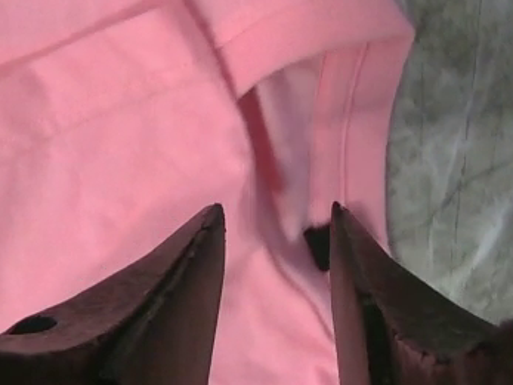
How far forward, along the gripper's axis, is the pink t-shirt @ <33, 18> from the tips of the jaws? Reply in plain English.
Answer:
Along where the gripper points, the separation between its tips and the pink t-shirt @ <33, 18> is 0.056 meters.
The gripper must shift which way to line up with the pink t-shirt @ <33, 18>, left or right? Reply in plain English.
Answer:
For alignment with the pink t-shirt @ <33, 18>, the direction of travel is left.
